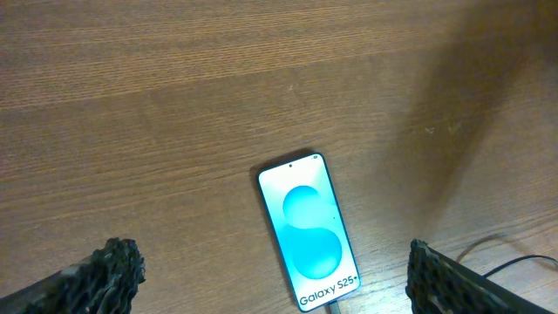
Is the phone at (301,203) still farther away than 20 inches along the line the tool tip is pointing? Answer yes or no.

No

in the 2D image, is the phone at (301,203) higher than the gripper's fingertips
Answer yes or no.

Yes

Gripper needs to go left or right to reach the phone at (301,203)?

right

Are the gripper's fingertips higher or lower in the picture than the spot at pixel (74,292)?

Higher

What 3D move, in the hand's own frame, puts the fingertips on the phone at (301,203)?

Right 0.9 inches, down 4.0 inches, forward 6.8 inches

